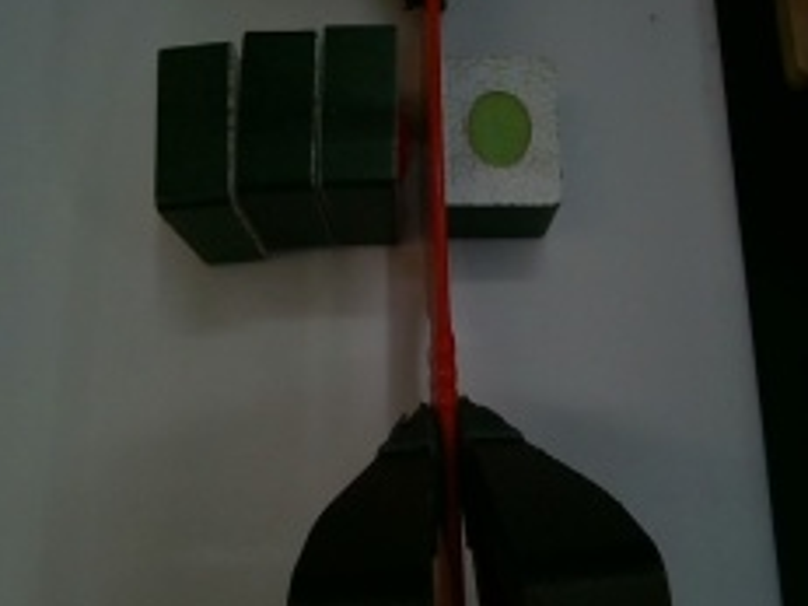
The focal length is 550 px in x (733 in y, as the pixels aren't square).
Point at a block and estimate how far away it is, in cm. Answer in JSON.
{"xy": [358, 124], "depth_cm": 14.3}
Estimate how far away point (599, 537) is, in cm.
7.6
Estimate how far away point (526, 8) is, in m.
0.20
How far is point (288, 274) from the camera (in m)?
0.18
